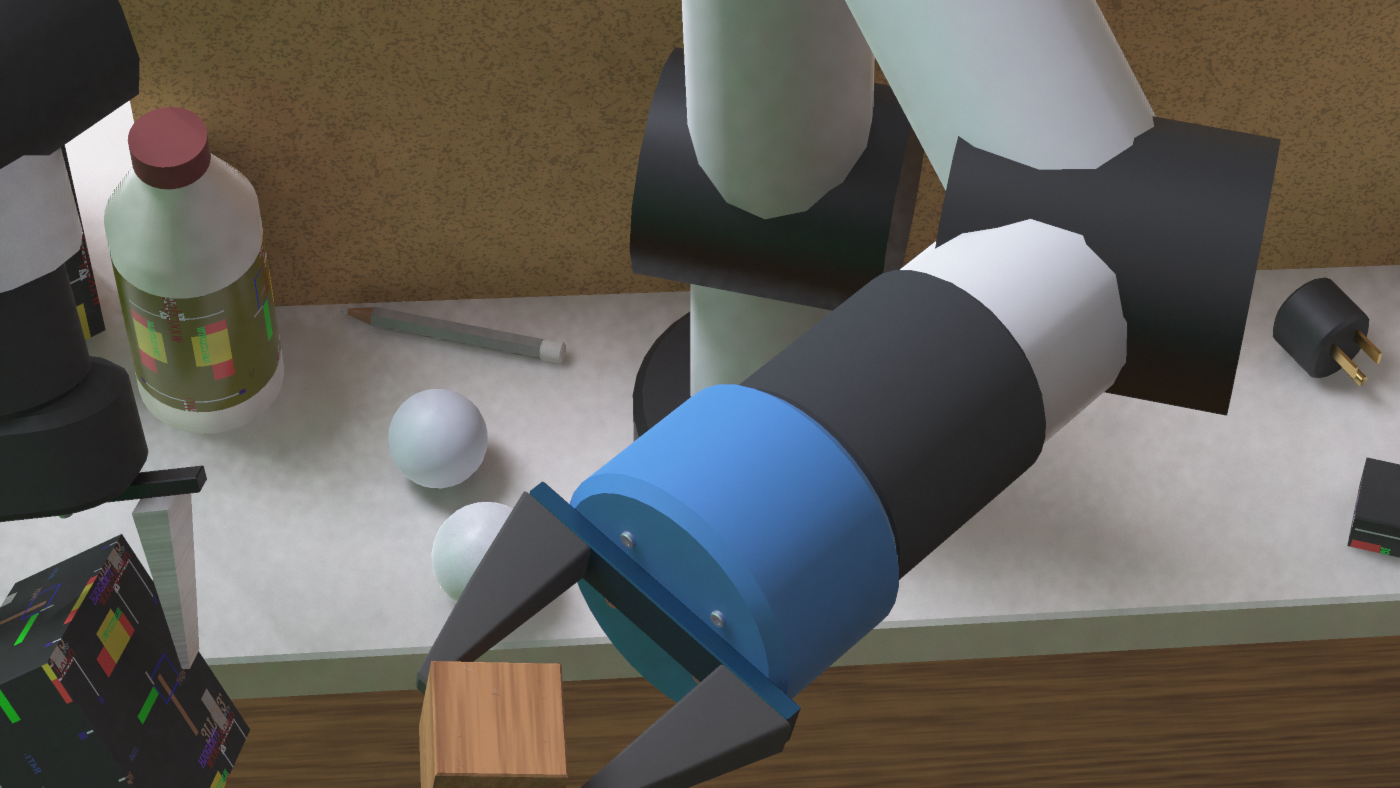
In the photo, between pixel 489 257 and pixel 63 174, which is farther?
pixel 489 257

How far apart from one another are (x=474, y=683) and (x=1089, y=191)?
245 mm

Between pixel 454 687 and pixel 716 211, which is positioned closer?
pixel 454 687

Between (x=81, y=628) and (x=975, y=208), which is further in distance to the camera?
(x=81, y=628)

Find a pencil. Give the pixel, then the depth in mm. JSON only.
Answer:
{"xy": [460, 333], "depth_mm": 1463}

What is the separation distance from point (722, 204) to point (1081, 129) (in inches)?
9.82

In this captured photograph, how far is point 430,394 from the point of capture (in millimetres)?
1408

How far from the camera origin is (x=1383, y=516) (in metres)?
1.394

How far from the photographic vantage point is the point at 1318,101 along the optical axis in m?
1.408

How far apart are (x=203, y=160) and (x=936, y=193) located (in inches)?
11.90

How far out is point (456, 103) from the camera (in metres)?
1.384

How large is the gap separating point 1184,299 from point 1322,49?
379 millimetres

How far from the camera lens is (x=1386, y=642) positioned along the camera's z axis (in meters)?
2.473

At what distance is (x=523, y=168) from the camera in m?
1.418

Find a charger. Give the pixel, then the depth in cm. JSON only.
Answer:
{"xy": [1324, 330], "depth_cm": 143.4}

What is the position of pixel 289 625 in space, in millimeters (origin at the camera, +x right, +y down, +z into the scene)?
(-161, 91, 1388)

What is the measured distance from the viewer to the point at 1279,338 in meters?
1.455

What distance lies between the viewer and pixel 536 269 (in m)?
1.470

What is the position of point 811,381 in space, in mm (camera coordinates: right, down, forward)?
(31, -3, 987)
